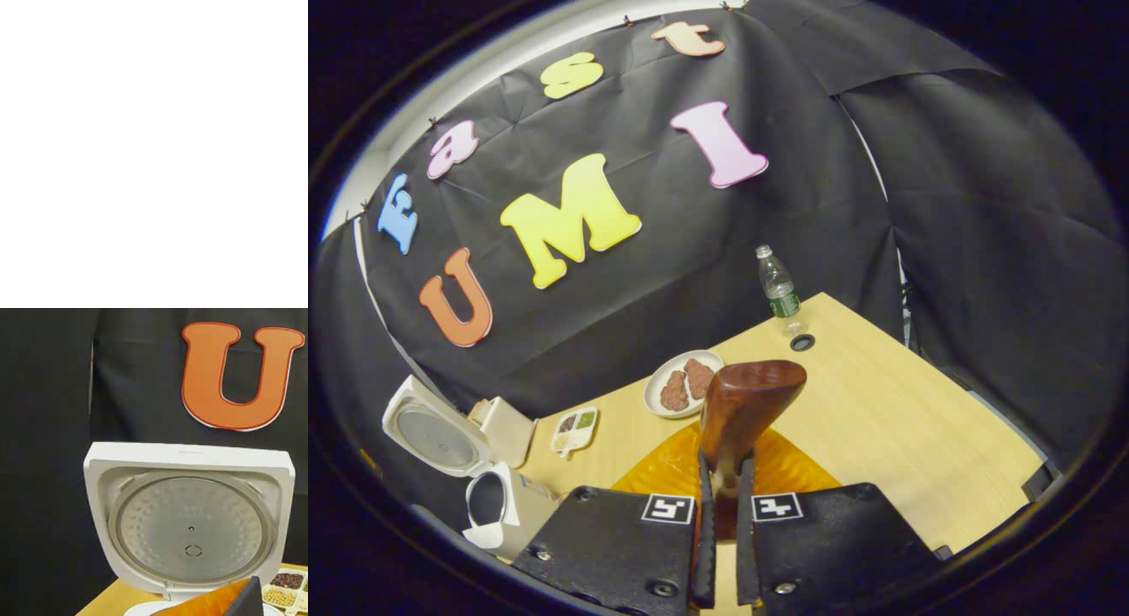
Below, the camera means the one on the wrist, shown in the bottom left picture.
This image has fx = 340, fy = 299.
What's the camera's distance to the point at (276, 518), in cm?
37.0 cm.
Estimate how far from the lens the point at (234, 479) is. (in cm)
34.6 cm.
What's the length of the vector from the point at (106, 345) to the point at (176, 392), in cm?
26.2 cm.
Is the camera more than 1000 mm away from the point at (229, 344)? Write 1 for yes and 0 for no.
0
